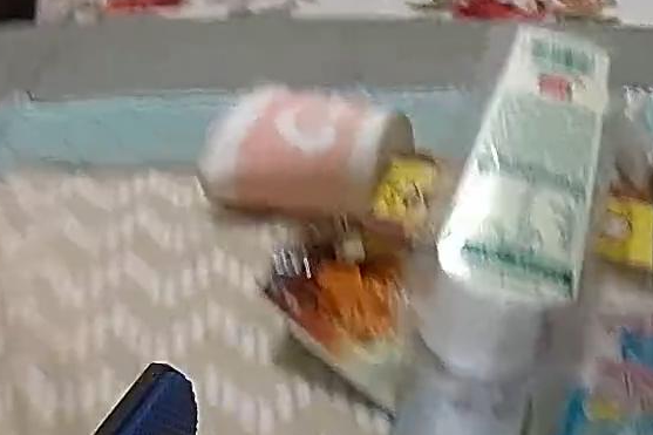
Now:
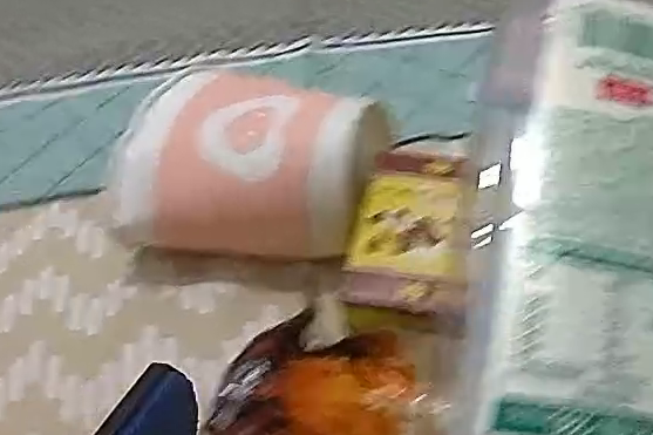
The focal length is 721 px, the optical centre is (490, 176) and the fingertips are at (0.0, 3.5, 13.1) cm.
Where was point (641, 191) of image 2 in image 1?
[557, 141]
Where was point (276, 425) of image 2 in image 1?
[310, 297]
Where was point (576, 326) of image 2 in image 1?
[503, 203]
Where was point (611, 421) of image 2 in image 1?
[518, 256]
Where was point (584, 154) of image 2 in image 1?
[523, 118]
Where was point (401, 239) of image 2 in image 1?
[410, 200]
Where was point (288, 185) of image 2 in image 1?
[335, 157]
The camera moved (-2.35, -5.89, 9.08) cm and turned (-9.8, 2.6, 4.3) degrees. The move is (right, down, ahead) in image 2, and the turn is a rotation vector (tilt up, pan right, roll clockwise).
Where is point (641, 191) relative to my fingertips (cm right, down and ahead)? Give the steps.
Same point in image 1: (557, 141)
Lens distortion: small
Corrected for the turn = (557, 141) rotated by (9.8, -2.6, -4.3) degrees = (518, 12)
Shift in y = 12 - 191 = -179 px
Pixels from centre = 12 - 176 = -164 px
Depth = (focal length × move down - pixels from centre × move ahead) / shift = (721 × (-5.89) - (-164) × 9.08) / (-179) = (-4246.69 - (-1489.12)) / (-179) = -2757.57 / (-179) = 15.4 cm
Right of the camera = (x - centre x) × depth / focal length = (641 - 490) × 15.4 / 721 = 3.2 cm
Down from the camera = (y - centre y) × depth / focal length = (191 - 176) × 15.4 / 721 = 0.3 cm
From the fingertips = (right, down, depth) - fingertips = (3.2, 0.3, 15.4) - (0.0, 3.5, 13.1) = (3.2, -3.2, 2.3) cm
Between the fingers? no
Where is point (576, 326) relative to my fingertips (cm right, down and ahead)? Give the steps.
Same point in image 1: (503, 203)
Lens distortion: small
Corrected for the turn = (503, 203) rotated by (9.8, -2.6, -4.3) degrees = (468, 79)
Shift in y = 79 - 326 = -247 px
Pixels from centre = 79 - 176 = -97 px
Depth = (focal length × move down - pixels from centre × move ahead) / shift = (721 × (-5.89) - (-97) × 9.08) / (-247) = (-4246.69 - (-880.76)) / (-247) = -3365.93 / (-247) = 13.6 cm
Right of the camera = (x - centre x) × depth / focal length = (576 - 490) × 13.6 / 721 = 1.6 cm
Down from the camera = (y - centre y) × depth / focal length = (326 - 176) × 13.6 / 721 = 2.8 cm
From the fingertips = (right, down, depth) - fingertips = (1.6, 2.8, 13.6) - (0.0, 3.5, 13.1) = (1.6, -0.7, 0.5) cm
Between the fingers? maybe
